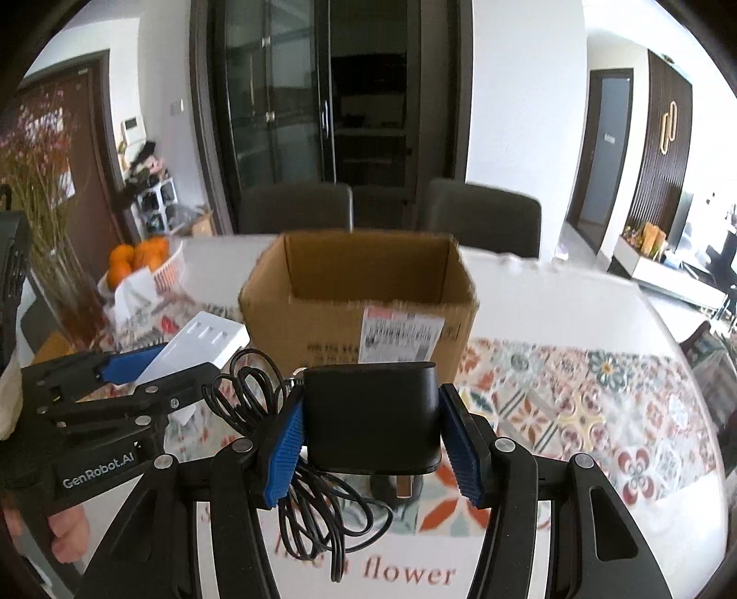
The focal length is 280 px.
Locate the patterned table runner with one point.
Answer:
(576, 400)

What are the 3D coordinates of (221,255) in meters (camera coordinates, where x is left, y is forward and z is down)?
(0.388, 0.645, -0.159)

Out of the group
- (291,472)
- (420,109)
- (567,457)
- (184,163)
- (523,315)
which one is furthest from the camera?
(184,163)

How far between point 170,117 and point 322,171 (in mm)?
1167

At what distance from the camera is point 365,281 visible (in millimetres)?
403

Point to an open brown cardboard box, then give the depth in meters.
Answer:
[359, 295], 0.420 meters

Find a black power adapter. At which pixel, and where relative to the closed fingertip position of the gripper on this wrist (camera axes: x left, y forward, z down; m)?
(371,415), offset (0.001, -0.031, -0.001)

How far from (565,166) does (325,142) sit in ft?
4.213

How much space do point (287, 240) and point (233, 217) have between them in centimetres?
169.4

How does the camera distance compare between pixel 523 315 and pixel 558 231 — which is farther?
pixel 558 231

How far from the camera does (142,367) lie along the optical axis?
0.449ft

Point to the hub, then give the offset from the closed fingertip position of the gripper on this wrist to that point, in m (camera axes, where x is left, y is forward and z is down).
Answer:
(203, 345), offset (0.105, 0.023, -0.019)

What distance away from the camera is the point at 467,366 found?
1.255 feet

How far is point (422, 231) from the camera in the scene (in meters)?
0.809

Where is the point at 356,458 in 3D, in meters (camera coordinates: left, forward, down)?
(0.006, 0.095, 0.052)

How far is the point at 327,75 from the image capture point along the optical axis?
105.3cm

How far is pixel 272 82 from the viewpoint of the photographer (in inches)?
43.20

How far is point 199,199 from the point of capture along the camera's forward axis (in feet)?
5.048

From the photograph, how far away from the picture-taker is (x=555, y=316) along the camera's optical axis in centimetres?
45.7

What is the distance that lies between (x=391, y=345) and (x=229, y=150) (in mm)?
1797

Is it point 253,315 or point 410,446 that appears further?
point 253,315
